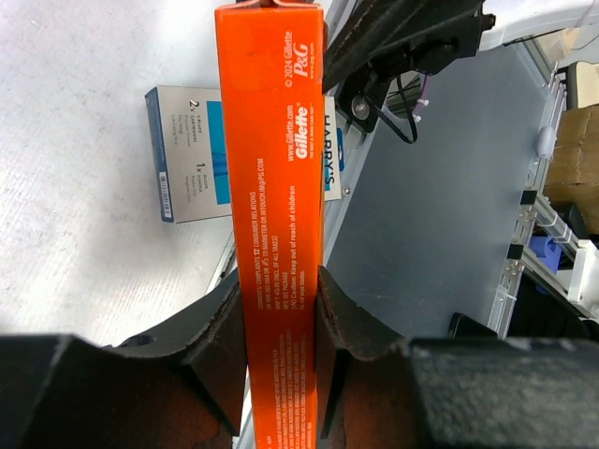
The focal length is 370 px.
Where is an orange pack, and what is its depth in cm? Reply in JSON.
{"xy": [269, 46], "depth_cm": 8.3}
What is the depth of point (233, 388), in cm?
9.8
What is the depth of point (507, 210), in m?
0.709
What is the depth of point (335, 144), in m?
0.400
